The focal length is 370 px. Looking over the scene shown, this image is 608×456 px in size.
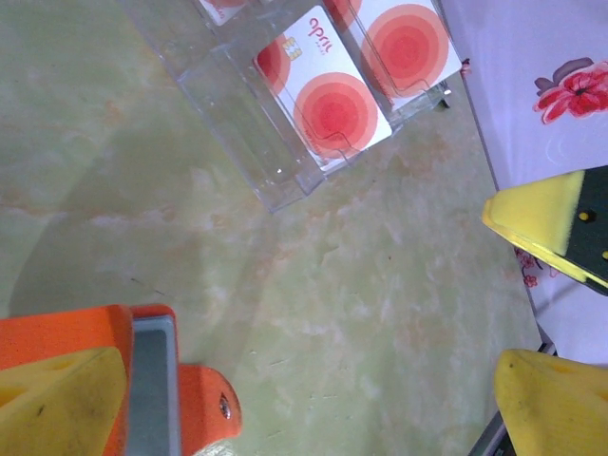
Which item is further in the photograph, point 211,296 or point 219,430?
point 211,296

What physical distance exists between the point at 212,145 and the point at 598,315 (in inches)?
24.76

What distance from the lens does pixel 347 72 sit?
0.223 meters

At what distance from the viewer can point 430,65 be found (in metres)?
0.236

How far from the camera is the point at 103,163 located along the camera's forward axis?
182mm

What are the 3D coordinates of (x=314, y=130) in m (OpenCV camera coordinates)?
(0.007, -0.064, 0.245)

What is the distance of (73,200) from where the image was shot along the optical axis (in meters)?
0.169

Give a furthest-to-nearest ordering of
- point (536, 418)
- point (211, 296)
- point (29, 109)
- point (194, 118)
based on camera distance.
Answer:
point (194, 118) > point (211, 296) > point (29, 109) > point (536, 418)

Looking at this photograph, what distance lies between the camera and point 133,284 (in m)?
0.178

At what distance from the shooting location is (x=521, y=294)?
55.4 centimetres

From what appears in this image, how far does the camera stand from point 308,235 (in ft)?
0.883

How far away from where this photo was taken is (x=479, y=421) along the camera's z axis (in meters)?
0.378

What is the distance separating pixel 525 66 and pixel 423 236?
40.5 cm

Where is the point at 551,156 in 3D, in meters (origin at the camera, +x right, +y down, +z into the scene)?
(0.387, -0.112, 0.578)

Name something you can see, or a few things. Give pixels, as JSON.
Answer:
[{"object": "holder", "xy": [71, 335]}]

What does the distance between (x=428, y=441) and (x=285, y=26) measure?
1.097 ft

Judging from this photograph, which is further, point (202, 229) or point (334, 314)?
point (334, 314)

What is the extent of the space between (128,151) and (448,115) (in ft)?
1.500
